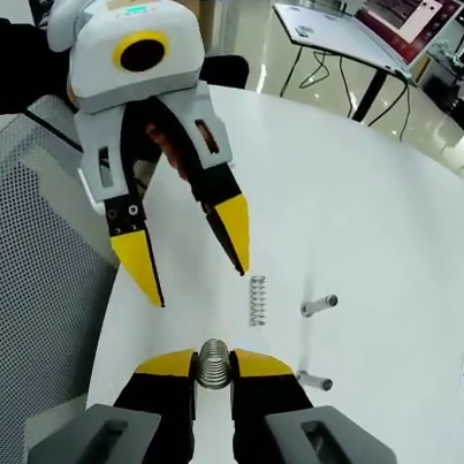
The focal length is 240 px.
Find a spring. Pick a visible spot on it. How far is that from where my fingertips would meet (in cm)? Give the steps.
Where the fingertips would meet: at (212, 358), depth ≈ 12.5 cm
Spring: at (258, 306), depth ≈ 24.8 cm
Forward = object depth - fingertip depth = 24.8 - 12.5 = 12.3 cm
Right of the fingertips ≈ 5.2 cm
Down from the fingertips ≈ 0.1 cm
Straight-line distance = √(forward² + right² + down²) = √(12.3² + 5.2² + 0.1²) = 13.4 cm
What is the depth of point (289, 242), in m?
0.279
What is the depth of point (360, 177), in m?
0.328
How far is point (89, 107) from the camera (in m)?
0.112
